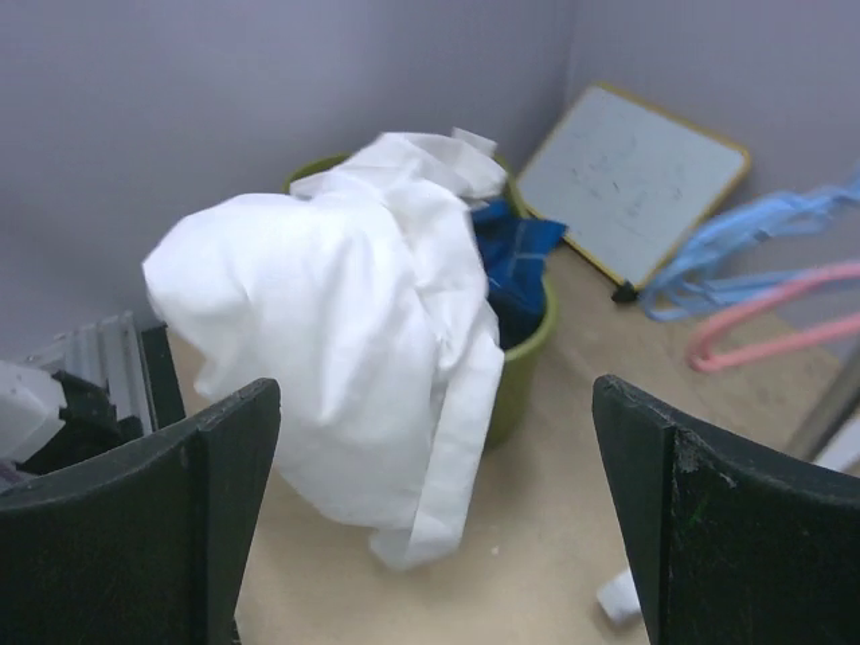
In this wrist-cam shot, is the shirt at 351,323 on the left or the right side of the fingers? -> Left.
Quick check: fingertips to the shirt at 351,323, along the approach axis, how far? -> 16.2 centimetres.
